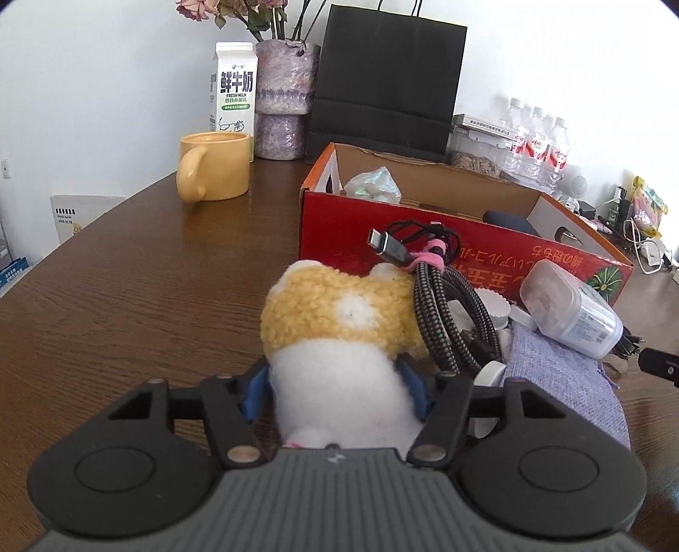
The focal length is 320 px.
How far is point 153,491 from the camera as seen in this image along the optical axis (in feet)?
0.137

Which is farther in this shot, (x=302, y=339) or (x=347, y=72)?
(x=347, y=72)

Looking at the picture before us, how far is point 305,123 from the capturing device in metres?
0.552

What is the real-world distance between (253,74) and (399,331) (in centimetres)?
52.4

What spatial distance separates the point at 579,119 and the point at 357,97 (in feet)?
1.807

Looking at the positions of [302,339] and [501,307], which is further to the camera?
[501,307]

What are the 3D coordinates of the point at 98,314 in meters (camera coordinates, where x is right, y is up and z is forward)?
(-0.172, -0.022, 0.180)

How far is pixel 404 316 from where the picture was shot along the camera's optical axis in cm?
14.0

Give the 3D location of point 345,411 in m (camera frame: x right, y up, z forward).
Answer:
(0.003, -0.044, 0.103)

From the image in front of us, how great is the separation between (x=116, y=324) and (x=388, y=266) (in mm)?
181

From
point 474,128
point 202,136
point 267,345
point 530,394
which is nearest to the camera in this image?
point 530,394

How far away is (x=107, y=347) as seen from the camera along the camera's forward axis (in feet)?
0.522

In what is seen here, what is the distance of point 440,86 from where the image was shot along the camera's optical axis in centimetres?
45.9

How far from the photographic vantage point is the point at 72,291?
0.630ft

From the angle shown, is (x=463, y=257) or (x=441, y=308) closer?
(x=441, y=308)

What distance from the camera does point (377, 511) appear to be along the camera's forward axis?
43 millimetres

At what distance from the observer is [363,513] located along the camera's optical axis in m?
0.043

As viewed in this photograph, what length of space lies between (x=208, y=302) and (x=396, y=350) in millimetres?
140

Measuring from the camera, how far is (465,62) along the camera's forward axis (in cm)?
51.0

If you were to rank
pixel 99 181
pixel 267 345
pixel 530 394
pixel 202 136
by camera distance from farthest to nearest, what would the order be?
1. pixel 99 181
2. pixel 202 136
3. pixel 267 345
4. pixel 530 394

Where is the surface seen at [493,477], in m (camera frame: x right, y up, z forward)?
(0.030, -0.038, 0.048)

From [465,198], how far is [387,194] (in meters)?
0.161

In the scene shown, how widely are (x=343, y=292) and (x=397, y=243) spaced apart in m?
0.041
